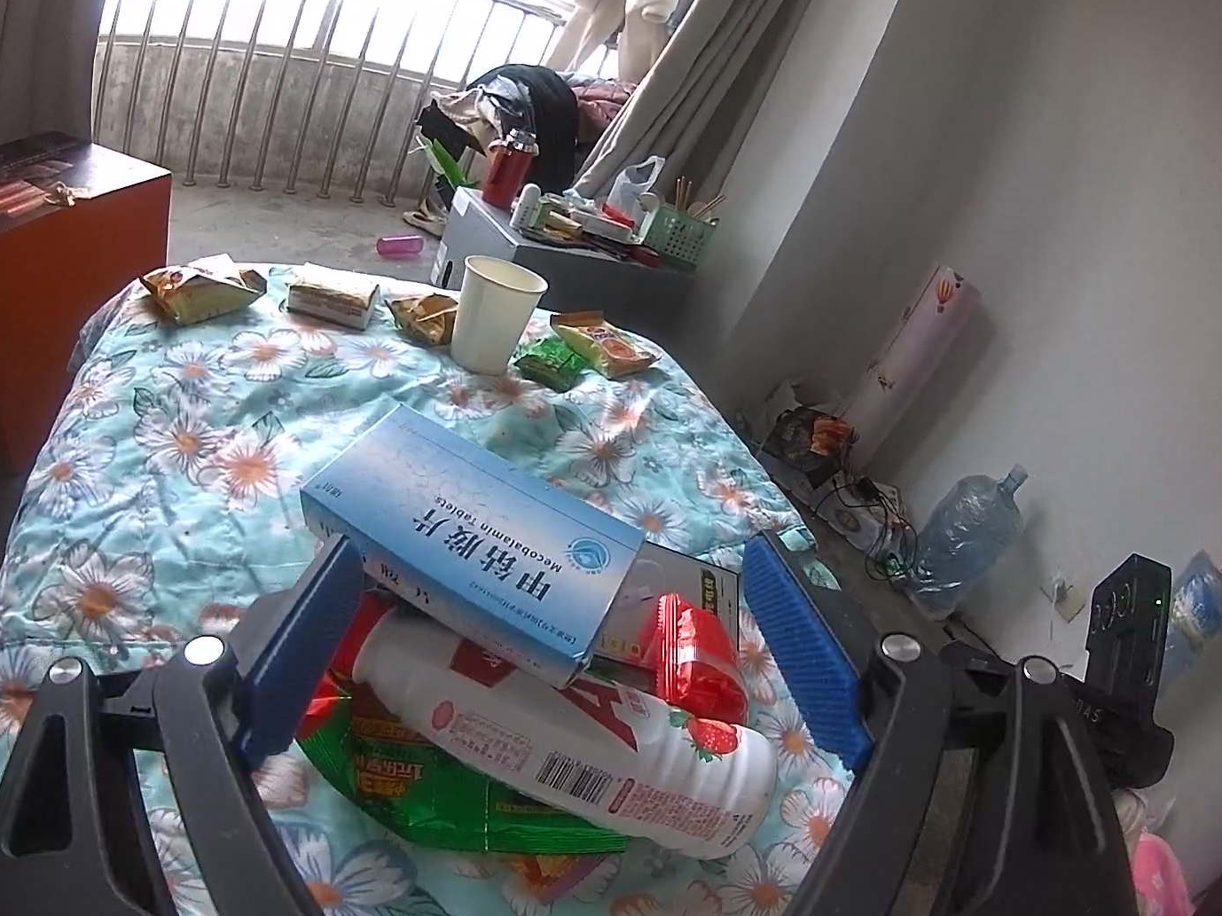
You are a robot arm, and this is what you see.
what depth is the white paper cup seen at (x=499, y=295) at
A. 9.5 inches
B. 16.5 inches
B. 16.5 inches
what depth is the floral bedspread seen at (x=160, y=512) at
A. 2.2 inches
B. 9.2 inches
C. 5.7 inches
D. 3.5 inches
B. 9.2 inches
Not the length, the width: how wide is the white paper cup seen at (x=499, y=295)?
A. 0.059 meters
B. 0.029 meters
A. 0.059 meters
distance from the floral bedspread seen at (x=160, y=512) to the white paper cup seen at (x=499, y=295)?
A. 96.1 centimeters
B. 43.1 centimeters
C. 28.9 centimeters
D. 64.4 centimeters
C. 28.9 centimeters
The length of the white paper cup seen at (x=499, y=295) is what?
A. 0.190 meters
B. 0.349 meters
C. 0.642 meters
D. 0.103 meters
D. 0.103 meters
